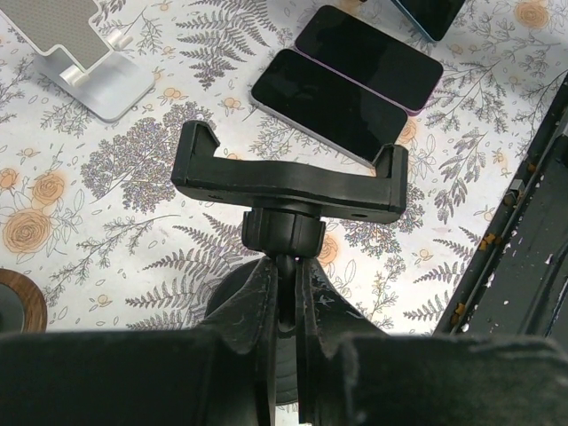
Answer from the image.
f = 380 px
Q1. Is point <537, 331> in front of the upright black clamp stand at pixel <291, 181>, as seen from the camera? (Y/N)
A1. N.

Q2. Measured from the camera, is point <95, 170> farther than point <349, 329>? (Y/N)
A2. Y.

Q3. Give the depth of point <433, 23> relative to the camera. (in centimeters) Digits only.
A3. 39.5

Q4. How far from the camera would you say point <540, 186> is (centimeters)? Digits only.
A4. 35.2

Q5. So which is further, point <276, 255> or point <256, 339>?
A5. point <276, 255>

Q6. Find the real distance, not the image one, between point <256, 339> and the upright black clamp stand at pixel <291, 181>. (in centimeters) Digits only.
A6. 5.3

